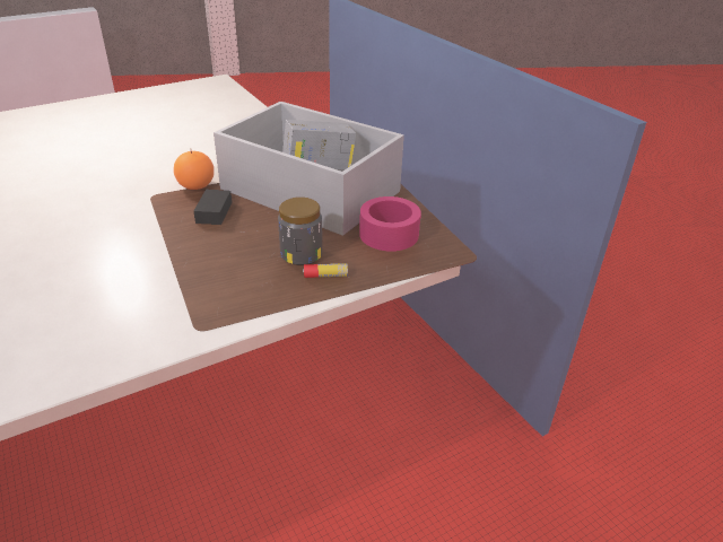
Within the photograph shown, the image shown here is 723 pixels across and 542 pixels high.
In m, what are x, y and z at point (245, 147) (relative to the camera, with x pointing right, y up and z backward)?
(-0.213, 0.228, -1.114)

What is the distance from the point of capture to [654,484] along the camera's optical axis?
4.756ft

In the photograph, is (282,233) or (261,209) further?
(261,209)

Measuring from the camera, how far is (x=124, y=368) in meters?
0.809

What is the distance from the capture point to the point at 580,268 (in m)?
1.279

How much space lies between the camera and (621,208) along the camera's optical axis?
249.6 centimetres

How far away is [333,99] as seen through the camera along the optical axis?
6.559ft

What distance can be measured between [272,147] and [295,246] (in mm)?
398

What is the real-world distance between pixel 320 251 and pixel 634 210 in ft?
6.184

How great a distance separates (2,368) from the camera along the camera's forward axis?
31.56 inches

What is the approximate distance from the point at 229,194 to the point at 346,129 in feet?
0.832

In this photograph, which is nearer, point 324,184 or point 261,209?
point 324,184

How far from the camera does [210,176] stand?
118.9 cm

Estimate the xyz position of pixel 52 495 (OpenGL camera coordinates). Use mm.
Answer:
(-708, -514, -1370)

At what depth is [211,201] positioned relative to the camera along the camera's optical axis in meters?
1.120

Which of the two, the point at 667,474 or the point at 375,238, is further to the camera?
the point at 667,474

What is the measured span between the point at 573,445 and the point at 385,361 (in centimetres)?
53.3
